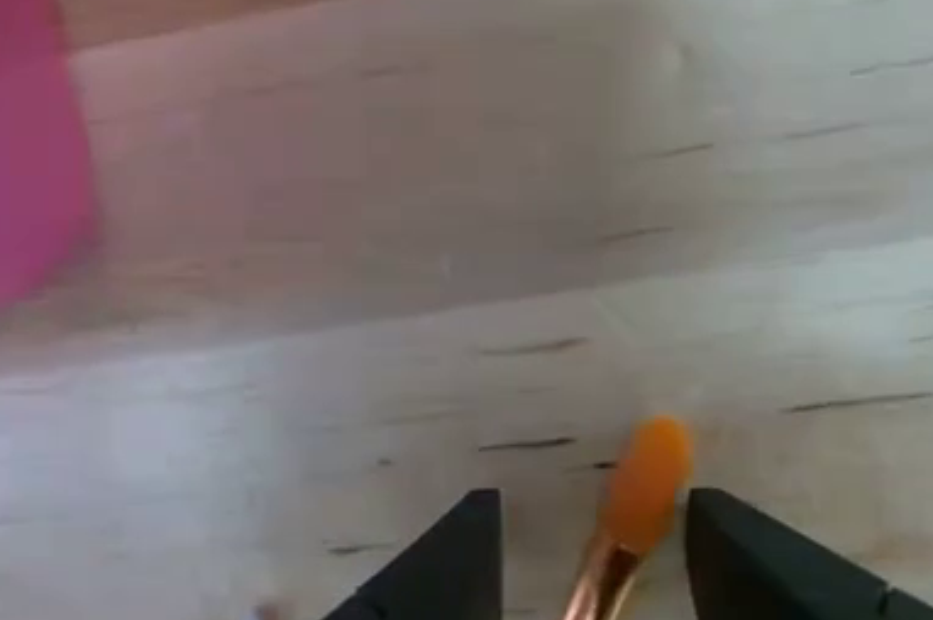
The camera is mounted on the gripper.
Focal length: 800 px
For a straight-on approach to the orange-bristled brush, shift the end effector 0.6 cm to the right and 0.5 cm up.
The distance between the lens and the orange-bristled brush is 10.9 cm.
